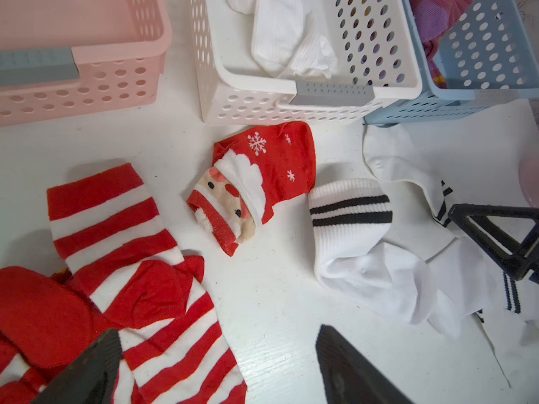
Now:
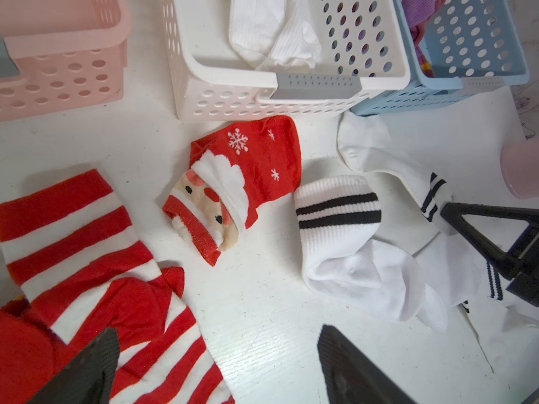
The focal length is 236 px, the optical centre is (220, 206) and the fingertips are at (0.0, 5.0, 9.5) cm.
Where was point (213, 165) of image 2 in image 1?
[234, 163]
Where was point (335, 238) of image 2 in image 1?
[347, 236]
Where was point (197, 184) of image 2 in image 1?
[219, 180]
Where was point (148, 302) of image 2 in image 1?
[172, 283]
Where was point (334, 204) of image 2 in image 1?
[346, 204]
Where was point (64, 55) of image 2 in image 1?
[114, 62]
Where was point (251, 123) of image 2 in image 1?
[269, 128]
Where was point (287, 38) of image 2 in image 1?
[305, 51]
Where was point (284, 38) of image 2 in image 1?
[303, 51]
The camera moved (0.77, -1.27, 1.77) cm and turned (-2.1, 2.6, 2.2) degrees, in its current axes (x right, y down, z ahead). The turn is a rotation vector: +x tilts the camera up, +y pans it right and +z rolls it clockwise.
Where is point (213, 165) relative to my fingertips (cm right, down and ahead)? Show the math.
Same point in image 1: (234, 163)
Lens distortion: small
Corrected for the turn = (234, 163) rotated by (2.1, -2.6, -2.2) degrees = (222, 154)
Disparity in y = 154 - 165 = -11 px
Pixels from centre = 154 - 206 = -52 px
Depth = (focal length * move down - pixels from centre * move ahead) / disparity = (236 * (-1.27) - (-52) * 1.77) / (-11) = (-299.72 - (-92.04)) / (-11) = -207.68 / (-11) = 18.9 cm
Right of the camera ≈ -0.6 cm
Down from the camera ≈ -3.0 cm
From the fingertips = (right, down, depth) - fingertips = (-0.6, -3.0, 18.9) - (0.0, 5.0, 9.5) = (-0.6, -8.0, 9.4) cm
Is that point where the fingertips would close? no
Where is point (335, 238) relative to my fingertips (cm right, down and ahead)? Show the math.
Same point in image 1: (347, 236)
Lens distortion: small
Corrected for the turn = (347, 236) rotated by (2.1, -2.6, -2.2) degrees = (334, 222)
Disparity in y = 222 - 238 = -16 px
Pixels from centre = 222 - 206 = 16 px
Depth = (focal length * move down - pixels from centre * move ahead) / disparity = (236 * (-1.27) - 16 * 1.77) / (-16) = (-299.72 - 28.32) / (-16) = -328.04 / (-16) = 20.5 cm
Right of the camera ≈ 10.0 cm
Down from the camera ≈ 2.6 cm
From the fingertips = (right, down, depth) - fingertips = (10.0, 2.6, 20.5) - (0.0, 5.0, 9.5) = (10.0, -2.4, 11.0) cm
Is that point where the fingertips would close? no
